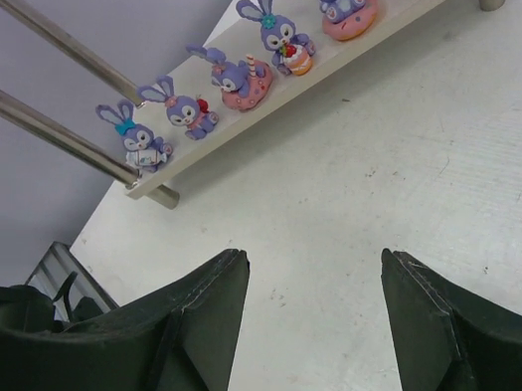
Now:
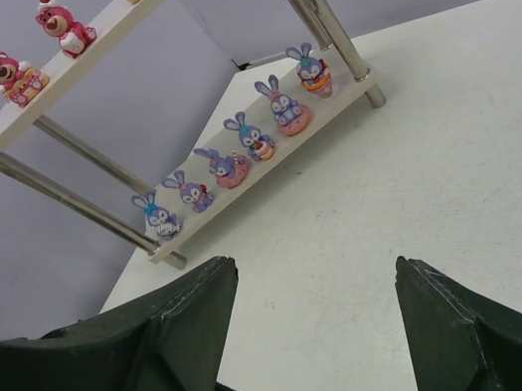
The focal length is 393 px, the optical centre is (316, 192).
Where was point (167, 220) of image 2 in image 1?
[150, 145]
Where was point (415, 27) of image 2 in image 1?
out of view
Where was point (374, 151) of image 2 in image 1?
[474, 85]
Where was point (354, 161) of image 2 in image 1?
[437, 97]
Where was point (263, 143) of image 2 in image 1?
[298, 48]
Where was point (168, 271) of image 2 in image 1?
[153, 208]
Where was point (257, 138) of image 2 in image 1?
[288, 39]
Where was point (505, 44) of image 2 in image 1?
out of view
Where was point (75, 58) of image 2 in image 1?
out of view
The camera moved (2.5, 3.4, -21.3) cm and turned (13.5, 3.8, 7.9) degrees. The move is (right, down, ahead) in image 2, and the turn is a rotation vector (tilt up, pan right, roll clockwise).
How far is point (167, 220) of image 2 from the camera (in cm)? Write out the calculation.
In image 1: (150, 145)
Lens distortion: small
Corrected for the turn = (150, 145) rotated by (-13.5, -3.8, -7.9) degrees = (118, 264)
Shift in x = 118 − 167 = -49 px
Pixels from centre = 118 − 316 = -198 px
Depth = (focal length × move right − pixels from centre × move ahead) ÷ shift = (393 × 2.5 − (-198) × (-21.3)) ÷ (-49) = (982.5 − 4217.4) ÷ (-49) = -3234.9 ÷ (-49) = 66.0 cm
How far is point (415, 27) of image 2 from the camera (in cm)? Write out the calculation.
In image 1: out of view, so can't triangulate
Estimated depth ≈ 72.5 cm
